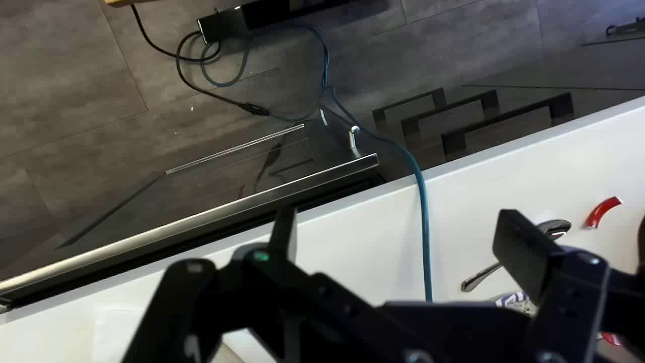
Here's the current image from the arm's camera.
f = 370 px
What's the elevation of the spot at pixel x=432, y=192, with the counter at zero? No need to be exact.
approx. 0 millimeters
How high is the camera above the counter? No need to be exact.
approx. 446 millimeters
